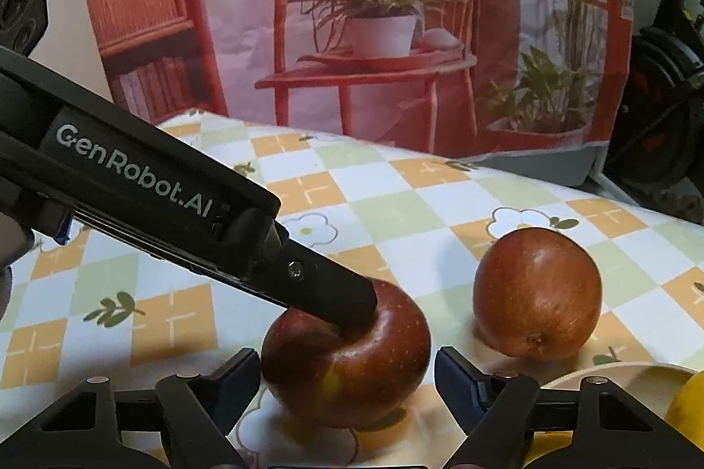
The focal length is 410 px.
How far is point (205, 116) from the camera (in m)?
0.499
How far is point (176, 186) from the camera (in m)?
0.071
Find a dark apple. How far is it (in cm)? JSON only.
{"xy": [347, 364], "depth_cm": 12.5}
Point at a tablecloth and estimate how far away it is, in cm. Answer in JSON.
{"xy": [174, 325], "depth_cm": 22.6}
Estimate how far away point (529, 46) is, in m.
0.770
